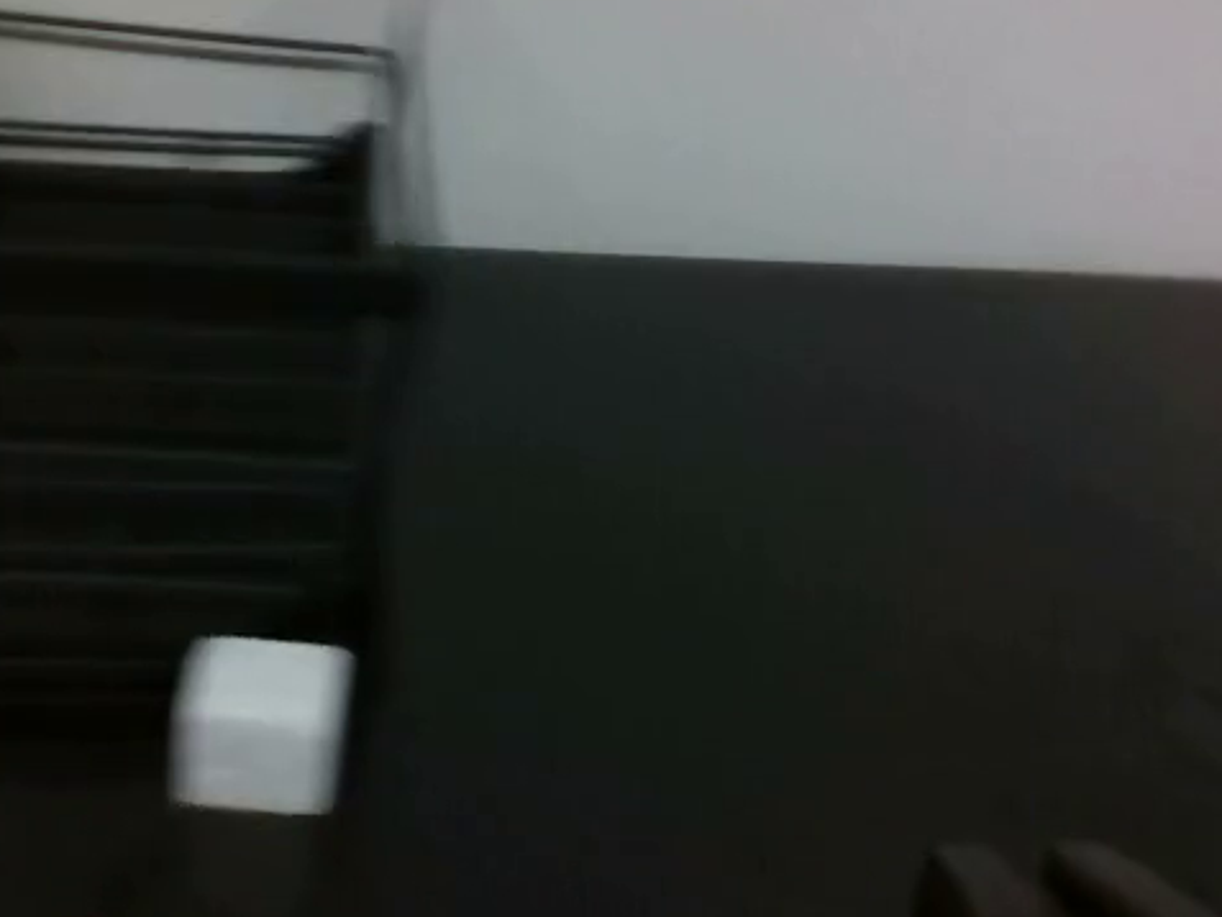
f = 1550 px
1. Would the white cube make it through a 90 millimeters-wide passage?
yes
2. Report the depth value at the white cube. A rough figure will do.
around 378 millimeters
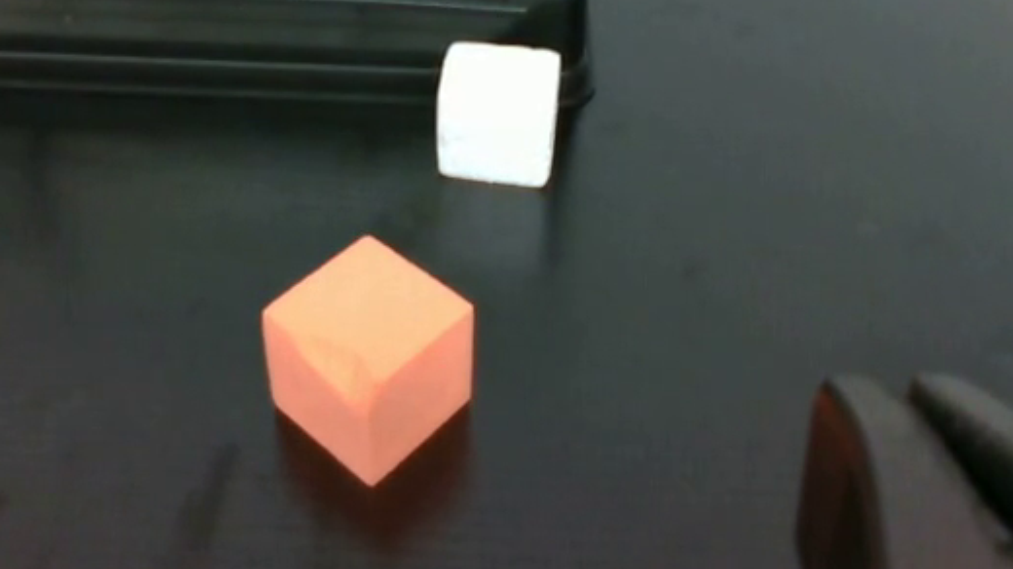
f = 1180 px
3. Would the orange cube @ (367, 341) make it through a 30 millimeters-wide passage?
no
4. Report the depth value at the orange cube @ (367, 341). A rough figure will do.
around 274 millimeters
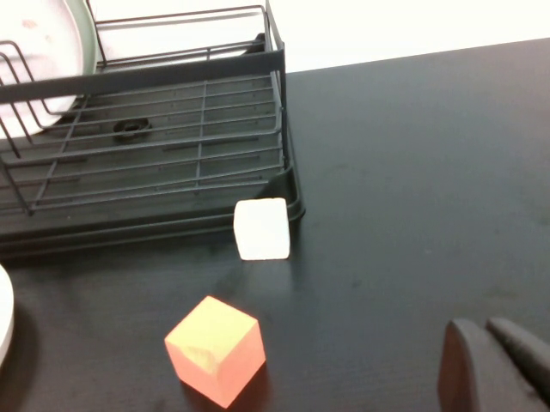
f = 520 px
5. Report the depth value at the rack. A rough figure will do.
around 436 millimeters
